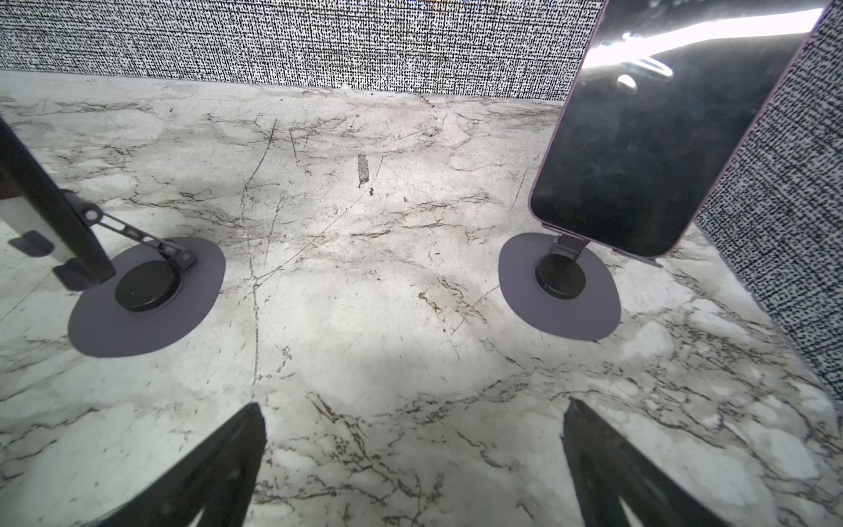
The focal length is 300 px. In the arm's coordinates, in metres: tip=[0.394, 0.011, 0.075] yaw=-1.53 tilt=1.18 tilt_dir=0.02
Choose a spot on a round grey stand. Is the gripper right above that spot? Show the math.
Round grey stand: at (559, 292)
Spot straight below the gripper: (400, 455)
Gap right in the picture ≈ 0.106 m
Gap up in the picture ≈ 0.087 m
Picture right, in the arm's axes = (cos(yaw), sin(yaw)) = (cos(-1.53), sin(-1.53)) = (0.041, -0.999)
Picture up, in the arm's axes = (-sin(yaw), cos(yaw)) = (0.999, 0.041)
Move = gap right · picture right + gap up · picture up = 0.106 · (0.041, -0.999) + 0.087 · (0.999, 0.041) = (0.091, -0.102) m
New position = tip + move = (0.394, 0.011) + (0.091, -0.102) = (0.485, -0.091) m
Distance to move = √(0.091² + (-0.102)²) = 0.137 m
Lined up (within 0.02 m)? 0.137 ≥ 0.02, so no
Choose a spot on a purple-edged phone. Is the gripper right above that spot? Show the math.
Purple-edged phone: at (639, 150)
Spot straight below the gripper: (400, 455)
Gap right in the picture ≈ 0.106 m
Gap up in the picture ≈ 0.098 m
Picture right, in the arm's axes = (cos(yaw), sin(yaw)) = (cos(-1.53), sin(-1.53)) = (0.041, -0.999)
Picture up, in the arm's axes = (-sin(yaw), cos(yaw)) = (0.999, 0.041)
Move = gap right · picture right + gap up · picture up = 0.106 · (0.041, -0.999) + 0.098 · (0.999, 0.041) = (0.102, -0.102) m
New position = tip + move = (0.394, 0.011) + (0.102, -0.102) = (0.496, -0.091) m
Distance to move = √(0.102² + (-0.102)²) = 0.144 m
Lined up (within 0.02 m)? 0.144 ≥ 0.02, so no
